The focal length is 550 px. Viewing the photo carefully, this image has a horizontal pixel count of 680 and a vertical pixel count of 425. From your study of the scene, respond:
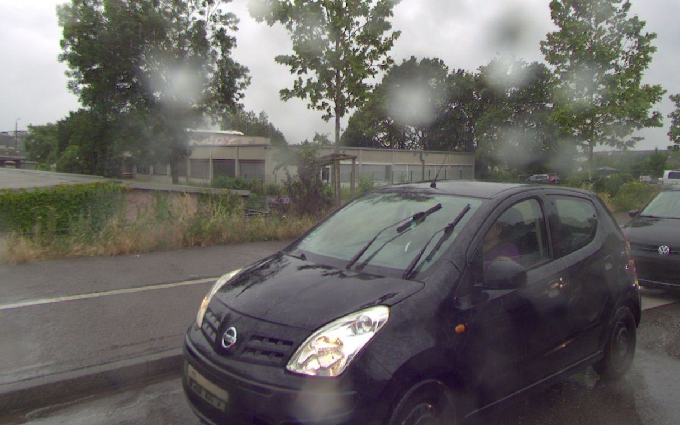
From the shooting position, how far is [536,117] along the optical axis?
61.2 metres

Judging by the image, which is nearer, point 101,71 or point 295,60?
point 295,60

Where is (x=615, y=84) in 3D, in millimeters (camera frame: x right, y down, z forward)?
(10189, -4571, 20574)

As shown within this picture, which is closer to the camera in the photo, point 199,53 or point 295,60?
point 295,60

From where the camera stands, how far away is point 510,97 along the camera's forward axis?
206 ft

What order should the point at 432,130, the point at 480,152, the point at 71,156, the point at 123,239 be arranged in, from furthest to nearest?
the point at 432,130 > the point at 480,152 > the point at 71,156 > the point at 123,239

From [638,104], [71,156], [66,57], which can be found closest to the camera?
[638,104]

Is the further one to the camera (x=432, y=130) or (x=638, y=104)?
(x=432, y=130)

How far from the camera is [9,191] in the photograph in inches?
672

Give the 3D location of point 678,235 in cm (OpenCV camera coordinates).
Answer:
(416, 26, 701)

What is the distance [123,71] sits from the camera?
103 ft

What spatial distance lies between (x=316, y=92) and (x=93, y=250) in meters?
5.84

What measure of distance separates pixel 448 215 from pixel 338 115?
8.22 meters

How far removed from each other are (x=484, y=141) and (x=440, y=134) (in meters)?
11.8

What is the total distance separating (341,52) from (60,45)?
23.4 metres

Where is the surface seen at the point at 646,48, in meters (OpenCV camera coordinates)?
(10.93, -5.65, 19.80)

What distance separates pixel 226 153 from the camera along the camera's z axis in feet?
169

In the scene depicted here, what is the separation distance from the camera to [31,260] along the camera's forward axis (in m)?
7.20

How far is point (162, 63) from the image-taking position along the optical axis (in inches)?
1453

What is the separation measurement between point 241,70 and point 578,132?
74.3ft

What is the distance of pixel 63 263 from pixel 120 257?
2.61 ft

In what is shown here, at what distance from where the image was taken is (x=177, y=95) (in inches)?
1372

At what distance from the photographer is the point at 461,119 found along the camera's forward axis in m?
73.2
